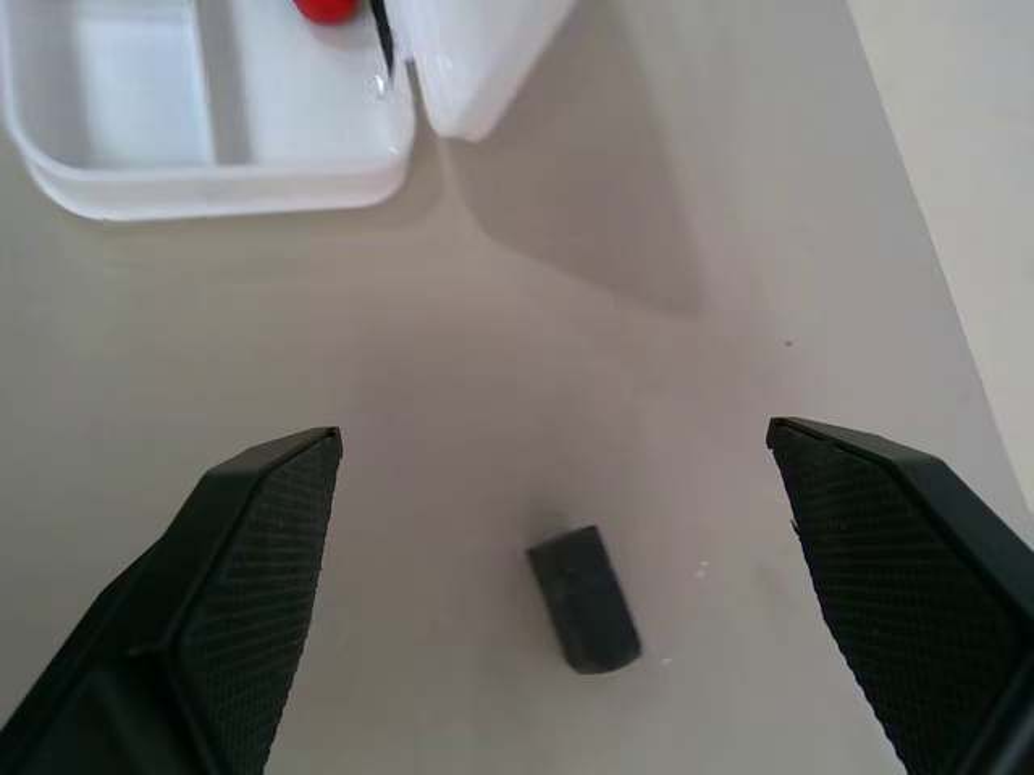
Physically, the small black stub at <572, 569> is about 1.2 inches in length.
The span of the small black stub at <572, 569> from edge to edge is 0.6 inches.
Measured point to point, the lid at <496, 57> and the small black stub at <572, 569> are 4.3 inches apart.
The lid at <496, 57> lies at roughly 5.2 inches from the camera.
